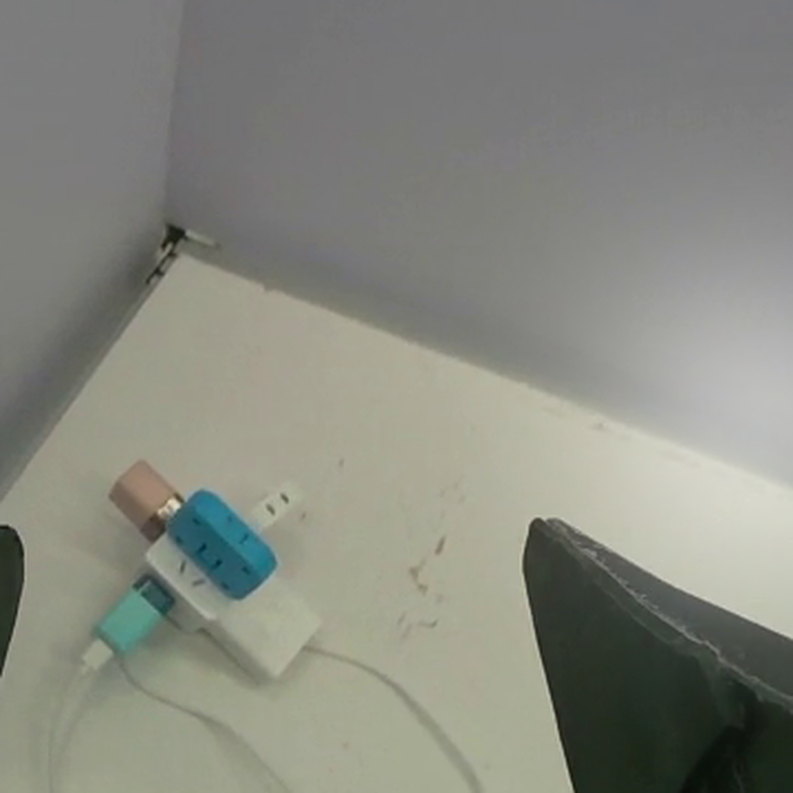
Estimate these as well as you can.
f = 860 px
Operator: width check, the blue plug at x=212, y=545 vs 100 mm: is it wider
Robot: No
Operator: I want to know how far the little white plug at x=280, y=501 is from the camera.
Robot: The depth at the little white plug at x=280, y=501 is 559 mm.
